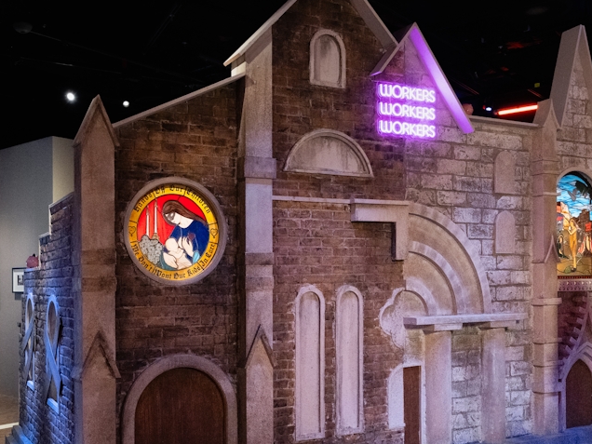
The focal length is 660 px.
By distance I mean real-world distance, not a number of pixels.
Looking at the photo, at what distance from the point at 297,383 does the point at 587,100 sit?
521 centimetres

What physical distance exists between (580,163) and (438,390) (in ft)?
11.2

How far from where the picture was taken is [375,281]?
6.87 metres

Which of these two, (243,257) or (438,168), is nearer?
(243,257)

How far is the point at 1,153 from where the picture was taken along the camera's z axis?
11854 millimetres

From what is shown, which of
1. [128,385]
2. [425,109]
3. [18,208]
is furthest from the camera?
[18,208]

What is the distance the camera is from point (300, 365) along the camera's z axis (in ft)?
21.0

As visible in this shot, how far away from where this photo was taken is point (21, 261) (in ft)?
36.7

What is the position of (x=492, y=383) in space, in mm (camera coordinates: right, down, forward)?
(2194, 1808, 7415)

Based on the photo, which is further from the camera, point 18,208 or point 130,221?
point 18,208

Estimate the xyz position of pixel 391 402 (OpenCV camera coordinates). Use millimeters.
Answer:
(987, 1886, 6857)

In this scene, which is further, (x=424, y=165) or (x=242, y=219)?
(x=424, y=165)

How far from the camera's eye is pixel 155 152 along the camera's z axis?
5859 mm

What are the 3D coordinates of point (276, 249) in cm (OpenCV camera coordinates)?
(-19, 27, 632)

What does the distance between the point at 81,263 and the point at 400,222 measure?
327 cm

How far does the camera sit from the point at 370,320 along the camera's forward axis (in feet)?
22.3

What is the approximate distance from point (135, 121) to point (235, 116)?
38.6 inches

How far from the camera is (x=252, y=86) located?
6250 mm

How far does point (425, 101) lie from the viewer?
732 cm

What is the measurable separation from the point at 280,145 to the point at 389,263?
1.72 m

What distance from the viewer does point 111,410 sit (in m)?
5.41

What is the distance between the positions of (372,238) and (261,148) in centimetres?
157

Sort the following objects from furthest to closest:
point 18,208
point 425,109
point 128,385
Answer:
point 18,208 → point 425,109 → point 128,385
